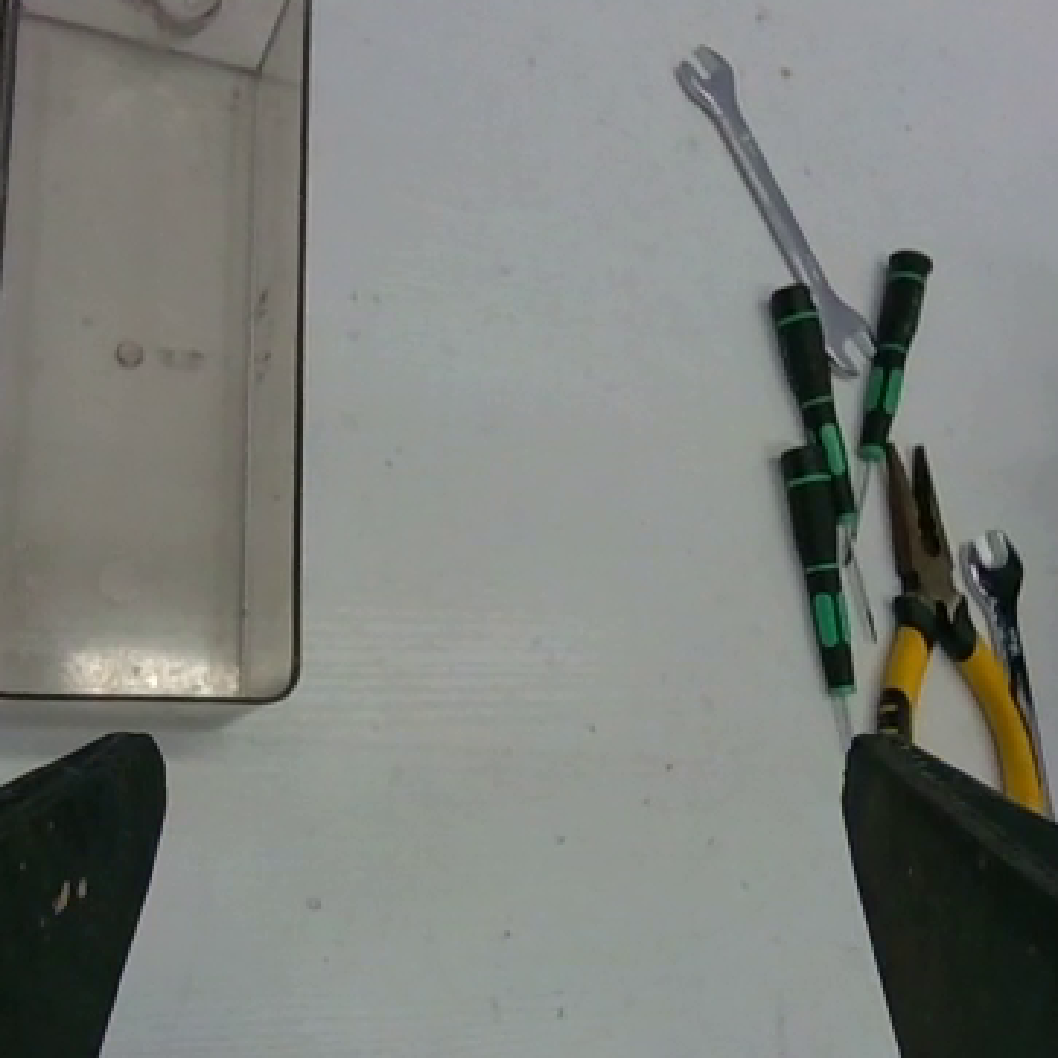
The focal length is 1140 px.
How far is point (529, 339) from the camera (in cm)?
40.7
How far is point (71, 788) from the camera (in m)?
0.123
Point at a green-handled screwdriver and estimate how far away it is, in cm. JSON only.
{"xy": [907, 266], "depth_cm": 48.4}
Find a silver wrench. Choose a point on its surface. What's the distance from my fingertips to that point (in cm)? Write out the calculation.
Where the fingertips would meet: pixel (499, 757), depth ≈ 14.9 cm
Silver wrench: pixel (706, 77), depth ≈ 46.6 cm
Ahead = object depth − fingertip depth = 46.6 − 14.9 = 31.7 cm
Right of the fingertips ≈ 7.3 cm
Down from the fingertips ≈ -24.5 cm
Distance = √(ahead² + right² + down²) = √(31.7² + 7.3² + (-24.5)²) = 40.7 cm
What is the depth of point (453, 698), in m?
0.370
